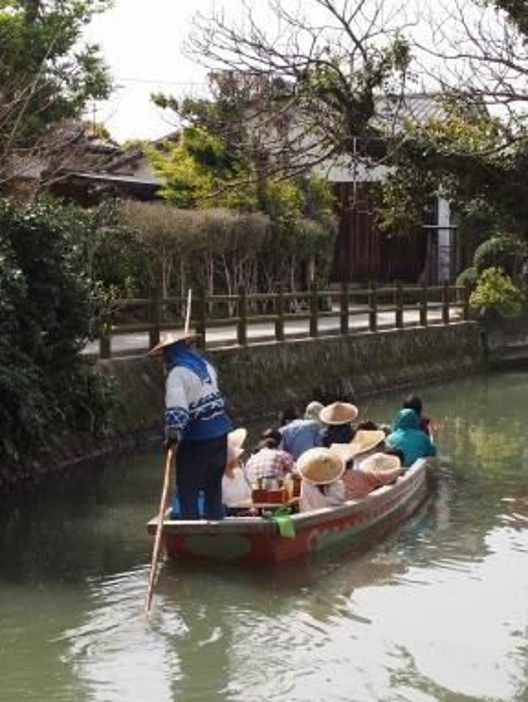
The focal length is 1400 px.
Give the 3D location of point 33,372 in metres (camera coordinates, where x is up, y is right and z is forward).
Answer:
(-0.25, -2.61, 15.93)

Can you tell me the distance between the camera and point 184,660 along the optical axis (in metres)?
9.18

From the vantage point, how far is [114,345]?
2118 cm

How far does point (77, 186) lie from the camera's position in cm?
2685

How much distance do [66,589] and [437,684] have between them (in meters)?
3.68

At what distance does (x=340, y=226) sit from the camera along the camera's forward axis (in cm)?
3878

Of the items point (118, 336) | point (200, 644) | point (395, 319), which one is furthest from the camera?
point (395, 319)

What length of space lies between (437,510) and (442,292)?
16761 millimetres

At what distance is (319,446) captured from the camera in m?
13.9

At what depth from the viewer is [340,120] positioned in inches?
550

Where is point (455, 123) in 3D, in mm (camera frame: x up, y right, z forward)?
(2427, 2047, 15102)

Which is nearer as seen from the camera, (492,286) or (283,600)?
(283,600)

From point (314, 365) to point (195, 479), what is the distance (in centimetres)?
1336

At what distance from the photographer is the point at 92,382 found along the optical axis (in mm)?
17282

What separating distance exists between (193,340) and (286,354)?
1257 centimetres

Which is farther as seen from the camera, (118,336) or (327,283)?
(327,283)

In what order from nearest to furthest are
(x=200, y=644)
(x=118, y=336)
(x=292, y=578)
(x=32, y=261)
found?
(x=200, y=644) → (x=292, y=578) → (x=32, y=261) → (x=118, y=336)

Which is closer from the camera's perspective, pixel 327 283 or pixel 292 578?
pixel 292 578

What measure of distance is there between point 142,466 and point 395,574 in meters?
6.30

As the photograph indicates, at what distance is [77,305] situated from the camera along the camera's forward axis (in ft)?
55.4

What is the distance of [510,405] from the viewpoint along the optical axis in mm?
25584

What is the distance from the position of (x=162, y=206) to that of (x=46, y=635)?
17542 millimetres

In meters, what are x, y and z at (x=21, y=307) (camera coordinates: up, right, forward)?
(0.50, -2.79, 16.14)
